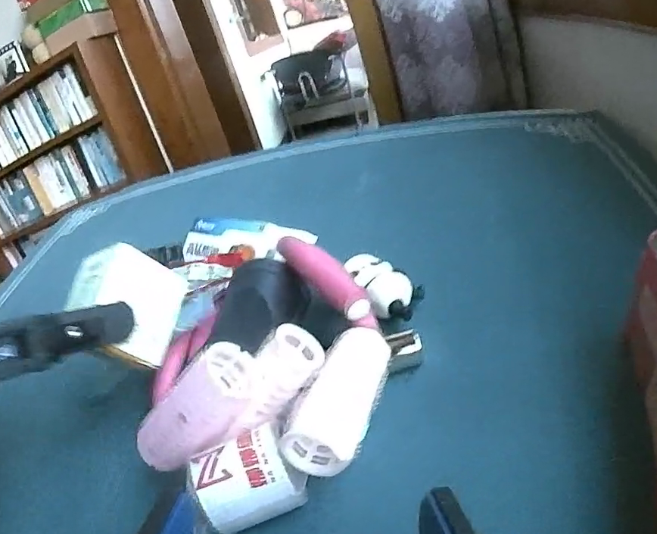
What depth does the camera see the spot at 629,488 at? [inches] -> Roughly 5.7 inches from the viewpoint.
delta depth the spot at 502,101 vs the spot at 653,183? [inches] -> 15.3 inches farther.
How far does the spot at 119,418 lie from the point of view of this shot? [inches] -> 9.9 inches from the camera.
